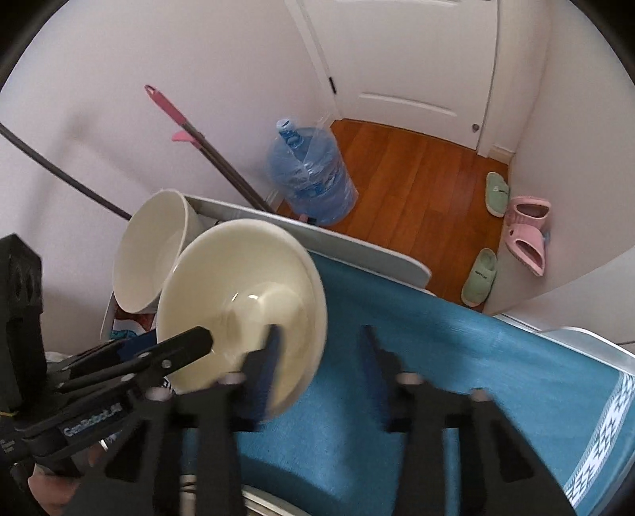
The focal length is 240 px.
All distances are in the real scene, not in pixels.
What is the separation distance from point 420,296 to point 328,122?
1.30 m

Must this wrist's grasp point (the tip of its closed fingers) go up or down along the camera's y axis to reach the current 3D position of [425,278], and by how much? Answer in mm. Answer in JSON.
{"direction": "up", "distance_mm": 31}

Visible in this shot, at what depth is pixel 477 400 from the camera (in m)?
0.06

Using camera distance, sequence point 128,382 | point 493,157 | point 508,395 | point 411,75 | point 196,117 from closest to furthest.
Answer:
point 128,382 → point 508,395 → point 196,117 → point 411,75 → point 493,157

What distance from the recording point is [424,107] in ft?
2.83

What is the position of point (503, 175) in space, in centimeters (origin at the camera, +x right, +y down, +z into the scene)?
(86.6, -43.3, 83.0)

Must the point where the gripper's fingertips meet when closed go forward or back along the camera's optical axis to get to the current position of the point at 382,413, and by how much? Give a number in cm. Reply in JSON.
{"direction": "back", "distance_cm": 6.0}

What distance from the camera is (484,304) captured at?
71.7 cm

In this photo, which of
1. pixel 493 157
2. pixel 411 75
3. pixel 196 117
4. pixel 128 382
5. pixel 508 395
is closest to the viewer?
pixel 128 382

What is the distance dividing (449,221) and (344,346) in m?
0.91

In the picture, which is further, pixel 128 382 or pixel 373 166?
pixel 373 166

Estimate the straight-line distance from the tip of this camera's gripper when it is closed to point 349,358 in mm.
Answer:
29

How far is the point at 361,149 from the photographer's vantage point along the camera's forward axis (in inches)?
41.94

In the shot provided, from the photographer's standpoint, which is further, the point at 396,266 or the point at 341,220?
the point at 341,220

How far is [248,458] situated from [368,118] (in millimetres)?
1393

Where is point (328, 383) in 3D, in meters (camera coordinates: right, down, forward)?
(0.007, 0.072, 0.142)

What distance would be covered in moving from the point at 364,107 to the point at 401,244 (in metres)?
0.75

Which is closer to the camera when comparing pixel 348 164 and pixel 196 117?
pixel 196 117

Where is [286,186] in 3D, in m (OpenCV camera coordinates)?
(-0.102, -0.266, 0.756)

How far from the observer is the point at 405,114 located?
0.96 meters

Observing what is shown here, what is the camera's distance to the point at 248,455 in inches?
5.68

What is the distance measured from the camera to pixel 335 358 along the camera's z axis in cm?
14.5

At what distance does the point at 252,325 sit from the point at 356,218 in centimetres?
88.2

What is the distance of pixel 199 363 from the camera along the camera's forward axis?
139 mm

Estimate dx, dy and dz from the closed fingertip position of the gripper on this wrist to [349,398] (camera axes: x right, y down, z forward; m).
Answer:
(0.018, 0.045, 0.007)

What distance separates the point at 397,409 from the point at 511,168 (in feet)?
3.96

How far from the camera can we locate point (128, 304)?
0.17m
